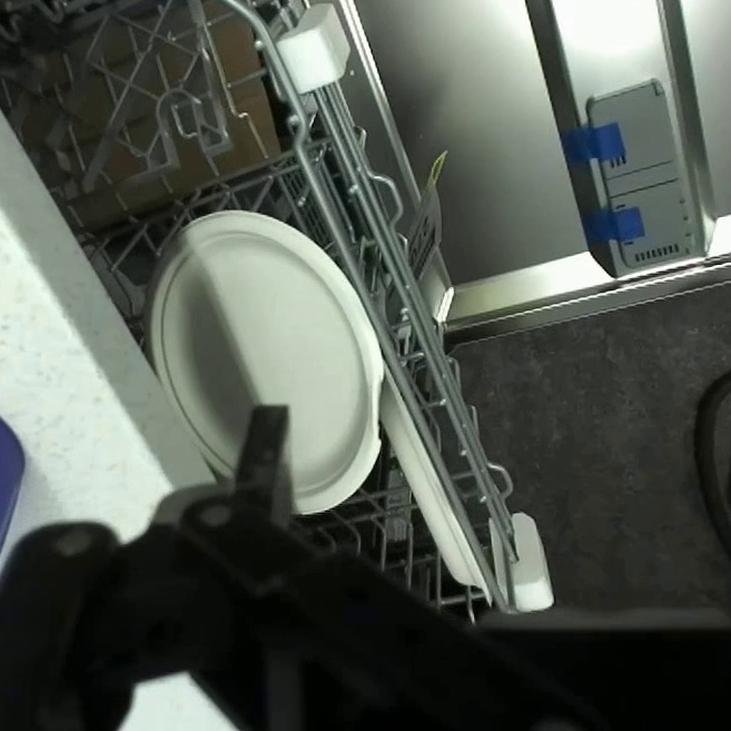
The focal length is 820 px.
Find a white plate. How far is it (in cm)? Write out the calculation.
Position in the image: (260, 339)
Endpoints: (190, 223), (351, 494)
Span in the image = sqrt((351 - 190)^2 + (494 - 223)^2) = 315 px
Physical span ≈ 17.4 cm
Distance from the camera = focal length * physical span / span in the image = 820 * 17.4 / 315 = 45.3 cm
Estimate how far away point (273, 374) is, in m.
0.471
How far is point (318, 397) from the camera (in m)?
0.453
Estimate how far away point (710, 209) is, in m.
0.891
